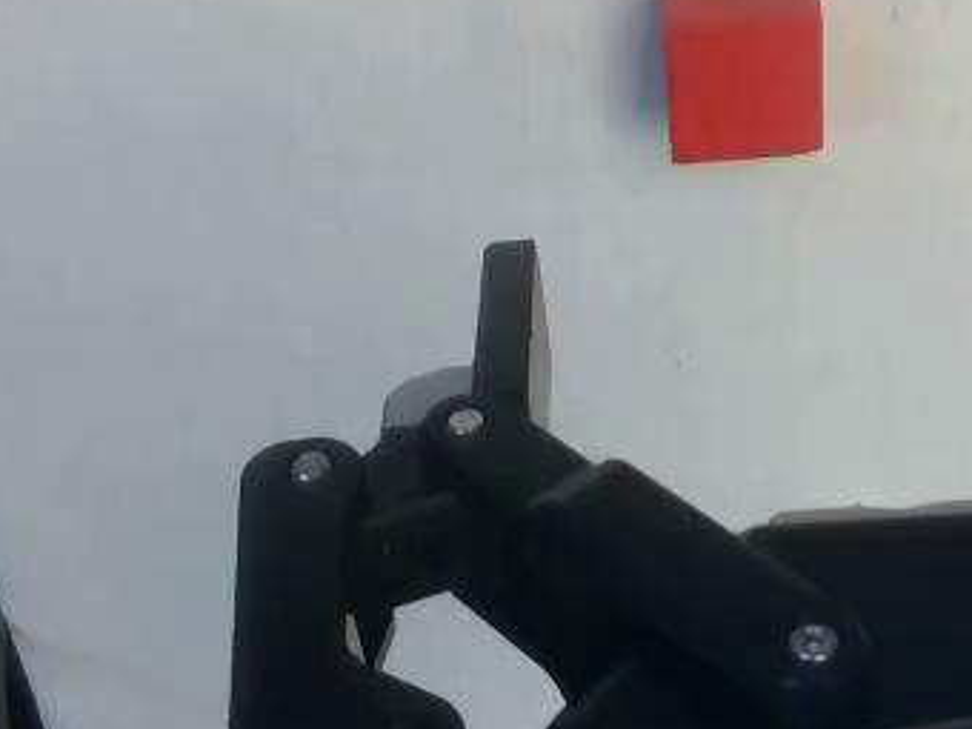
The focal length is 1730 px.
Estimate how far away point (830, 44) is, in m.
0.596
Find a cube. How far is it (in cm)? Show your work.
Pixel: (741, 55)
Endpoints: (665, 62), (822, 52)
Apparent size = sqrt((822 - 665)**2 + (62 - 52)**2) = 157 px
True size ~ 4.9 cm
Depth = focal length * true size / apparent size = 1730 * 4.9 / 157 = 54.0 cm
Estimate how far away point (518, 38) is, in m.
0.595
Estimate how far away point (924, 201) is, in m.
0.633
